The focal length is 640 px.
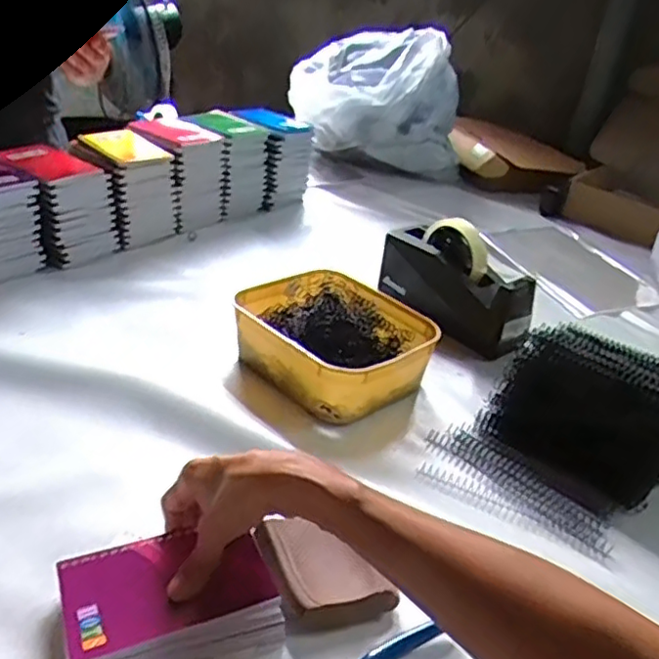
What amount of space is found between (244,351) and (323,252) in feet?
1.479

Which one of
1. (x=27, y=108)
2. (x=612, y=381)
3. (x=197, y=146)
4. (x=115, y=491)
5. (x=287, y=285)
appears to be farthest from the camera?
(x=27, y=108)

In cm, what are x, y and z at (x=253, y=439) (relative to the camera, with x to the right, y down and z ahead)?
(-6.8, 9.9, 57.8)

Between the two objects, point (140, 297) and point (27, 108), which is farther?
point (27, 108)

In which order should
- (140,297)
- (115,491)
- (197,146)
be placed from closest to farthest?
(115,491) < (140,297) < (197,146)

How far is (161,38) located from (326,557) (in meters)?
1.840

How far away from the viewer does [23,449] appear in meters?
0.540

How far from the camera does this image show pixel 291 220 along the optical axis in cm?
115.6

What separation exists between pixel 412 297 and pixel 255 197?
1.323ft

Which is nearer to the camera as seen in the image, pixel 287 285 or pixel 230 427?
pixel 230 427

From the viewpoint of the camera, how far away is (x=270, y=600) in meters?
0.424

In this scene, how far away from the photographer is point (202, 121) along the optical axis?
1.043 meters

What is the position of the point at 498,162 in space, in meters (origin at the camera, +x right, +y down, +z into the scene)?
(0.355, -0.351, 1.349)

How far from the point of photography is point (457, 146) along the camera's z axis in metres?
1.427

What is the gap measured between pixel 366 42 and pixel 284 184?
500mm

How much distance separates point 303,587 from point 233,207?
75.5 centimetres

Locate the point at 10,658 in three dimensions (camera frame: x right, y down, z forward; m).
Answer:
(-0.194, 0.200, 0.390)

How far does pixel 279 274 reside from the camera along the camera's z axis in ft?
3.447

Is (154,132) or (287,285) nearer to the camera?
(287,285)

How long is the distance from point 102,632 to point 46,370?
12.46 inches

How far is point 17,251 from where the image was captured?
2.655 ft

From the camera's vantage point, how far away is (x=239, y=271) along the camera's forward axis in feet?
3.287

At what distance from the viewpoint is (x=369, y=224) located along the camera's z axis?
3.810 ft
